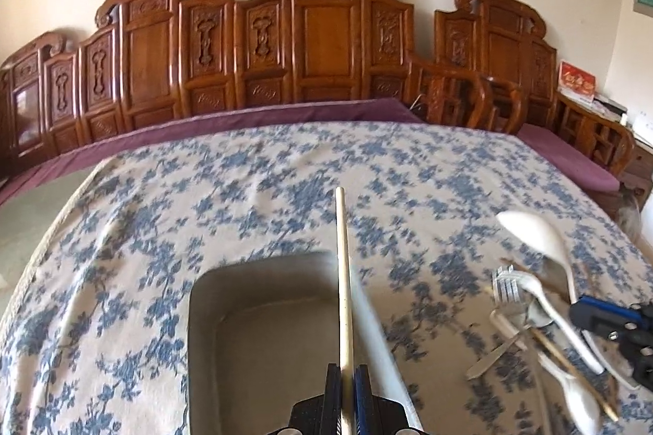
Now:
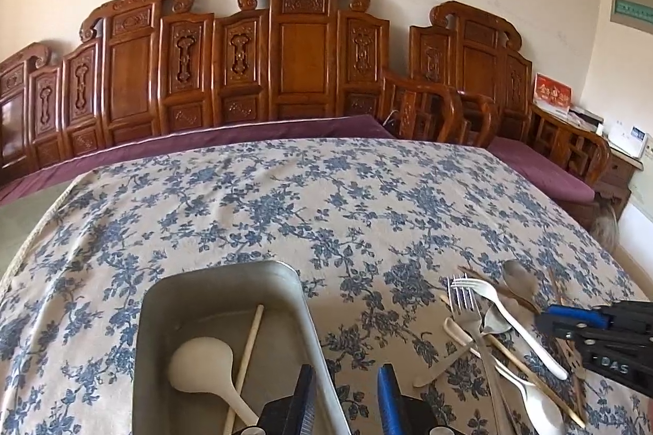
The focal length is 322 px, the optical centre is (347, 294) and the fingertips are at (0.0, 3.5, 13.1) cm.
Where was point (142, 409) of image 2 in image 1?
[195, 405]
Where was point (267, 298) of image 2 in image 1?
[320, 289]
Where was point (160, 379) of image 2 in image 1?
[211, 374]
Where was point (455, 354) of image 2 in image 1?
[502, 346]
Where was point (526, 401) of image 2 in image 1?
[566, 394]
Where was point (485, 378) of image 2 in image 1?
[530, 370]
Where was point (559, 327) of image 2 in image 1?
[601, 324]
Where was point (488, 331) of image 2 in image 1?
[531, 324]
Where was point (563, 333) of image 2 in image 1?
[605, 331]
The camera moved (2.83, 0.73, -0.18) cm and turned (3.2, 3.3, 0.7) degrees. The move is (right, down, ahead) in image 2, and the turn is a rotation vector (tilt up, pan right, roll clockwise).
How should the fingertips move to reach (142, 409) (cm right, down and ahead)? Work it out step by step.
In image 1: (195, 405)
Lens distortion: too large to triangulate
Estimated depth: about 15.8 cm
Right of the camera: about -12.5 cm
Down from the camera: about 7.0 cm
Offset = (right, down, depth) - fingertips = (-12.5, 7.0, 15.8) - (0.0, 3.5, 13.1) = (-12.5, 3.5, 2.7) cm
Would closing now pinch that exact spot? no
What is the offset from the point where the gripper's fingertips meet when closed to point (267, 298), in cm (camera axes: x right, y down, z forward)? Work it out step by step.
In image 1: (320, 289)
Lens distortion: small
Without the rotation = (320, 289) rotated by (-3.2, -3.3, -0.7) degrees = (301, 307)
Parallax in x = 301 - 267 = 34 px
Pixels from centre = 301 - 347 = -46 px
Depth = (focal length * move right - pixels from centre * move ahead) / parallax = (322 * 2.83 - (-46) * (-0.18)) / 34 = (911.26 - 8.28) / 34 = 902.98 / 34 = 26.6 cm
Right of the camera: about -6.8 cm
Down from the camera: about 0.4 cm
Offset = (right, down, depth) - fingertips = (-6.8, 0.4, 26.6) - (0.0, 3.5, 13.1) = (-6.8, -3.1, 13.5) cm
Would closing now pinch that exact spot? no
